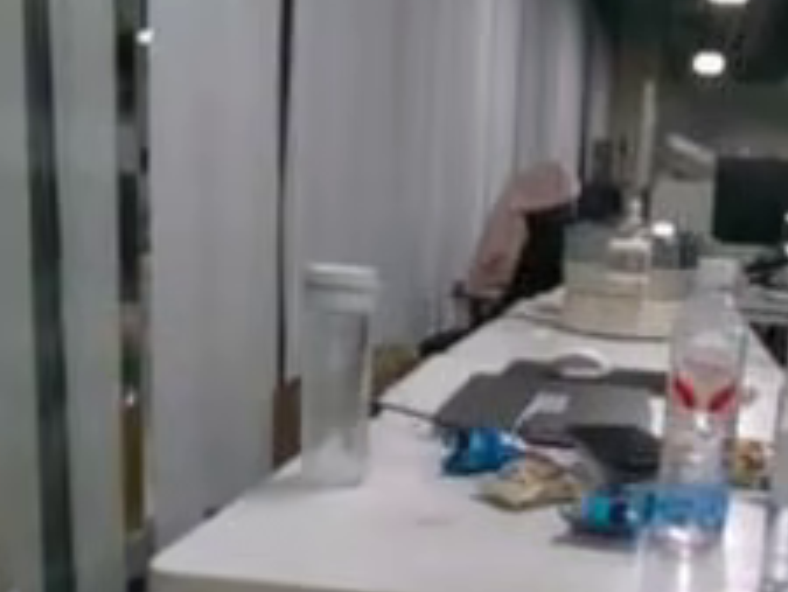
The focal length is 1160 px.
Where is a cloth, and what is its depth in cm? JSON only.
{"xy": [544, 183], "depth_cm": 512.5}
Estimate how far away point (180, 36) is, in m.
2.502
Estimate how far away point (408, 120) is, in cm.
442.8
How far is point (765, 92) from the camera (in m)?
6.591
